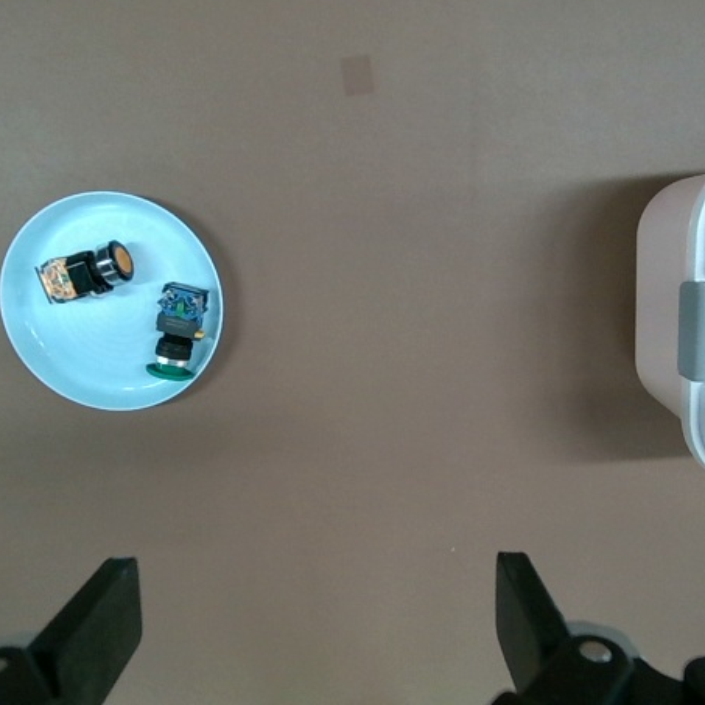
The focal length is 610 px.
[request] From the jaws, how far left or right is the orange switch at (91, 271), in cm? Tell me briefly.
[reply] Should be 20.9 cm to the left.
[request] How far should the end effector advance along its axis to be level with the orange switch at (91, 271), in cm? Tell me briefly.
[reply] Approximately 33.4 cm.
[request] Find the gripper-frame vertical offset from the pointing axis to the orange switch at (91, 271). Answer in cm. Answer in a sentence.
[reply] Offset is 8.8 cm up.
